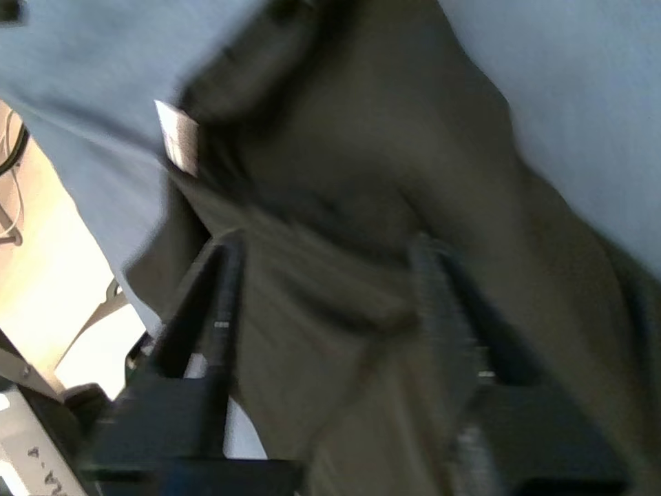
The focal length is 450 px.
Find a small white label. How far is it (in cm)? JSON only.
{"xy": [180, 126], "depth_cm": 22.8}
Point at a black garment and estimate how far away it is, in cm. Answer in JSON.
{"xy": [357, 152], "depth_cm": 21.3}
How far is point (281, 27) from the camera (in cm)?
21.1
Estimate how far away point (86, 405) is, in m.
0.563
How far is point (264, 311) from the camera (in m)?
0.243
